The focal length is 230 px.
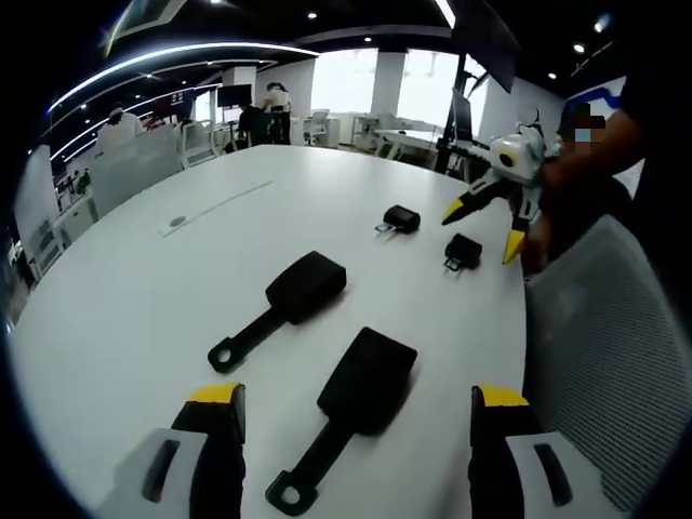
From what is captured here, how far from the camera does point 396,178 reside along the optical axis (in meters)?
0.58

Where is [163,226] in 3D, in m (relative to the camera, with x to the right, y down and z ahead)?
(-0.389, -0.102, 0.333)

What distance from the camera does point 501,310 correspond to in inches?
9.49

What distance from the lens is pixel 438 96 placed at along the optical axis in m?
3.18

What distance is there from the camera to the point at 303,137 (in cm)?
360.8

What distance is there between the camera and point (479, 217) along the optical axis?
0.44 m

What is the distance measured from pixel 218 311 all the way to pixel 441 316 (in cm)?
23.8

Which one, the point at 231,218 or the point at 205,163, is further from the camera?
the point at 205,163

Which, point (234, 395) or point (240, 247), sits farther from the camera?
point (240, 247)

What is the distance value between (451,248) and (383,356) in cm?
20.9

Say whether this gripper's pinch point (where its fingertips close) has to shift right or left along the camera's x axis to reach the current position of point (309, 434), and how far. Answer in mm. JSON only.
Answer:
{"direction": "left", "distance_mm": 38}

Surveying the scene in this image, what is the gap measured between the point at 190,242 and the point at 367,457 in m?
0.37

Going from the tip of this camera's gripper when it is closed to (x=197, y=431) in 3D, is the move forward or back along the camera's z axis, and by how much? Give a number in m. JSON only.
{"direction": "back", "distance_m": 0.063}

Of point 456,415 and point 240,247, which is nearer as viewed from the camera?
point 456,415

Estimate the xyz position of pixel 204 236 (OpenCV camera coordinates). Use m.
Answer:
(-0.247, -0.066, 0.310)

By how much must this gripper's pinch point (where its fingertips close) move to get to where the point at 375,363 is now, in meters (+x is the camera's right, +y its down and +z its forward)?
(0.010, 0.004, 0.039)

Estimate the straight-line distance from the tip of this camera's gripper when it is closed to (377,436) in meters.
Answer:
0.07

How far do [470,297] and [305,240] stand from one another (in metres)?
0.23

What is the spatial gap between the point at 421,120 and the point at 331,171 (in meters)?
4.35

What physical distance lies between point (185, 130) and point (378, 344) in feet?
8.71

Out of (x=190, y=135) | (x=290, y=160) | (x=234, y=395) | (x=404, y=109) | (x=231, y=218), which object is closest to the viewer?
(x=234, y=395)

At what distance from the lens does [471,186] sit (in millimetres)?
294

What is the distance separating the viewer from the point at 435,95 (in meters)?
3.19

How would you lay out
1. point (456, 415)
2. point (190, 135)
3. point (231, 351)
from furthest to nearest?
point (190, 135) → point (231, 351) → point (456, 415)

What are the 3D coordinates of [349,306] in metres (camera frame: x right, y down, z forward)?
(-0.007, 0.030, 0.233)

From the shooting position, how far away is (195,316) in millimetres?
200

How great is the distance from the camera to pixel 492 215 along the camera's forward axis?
46.4 cm
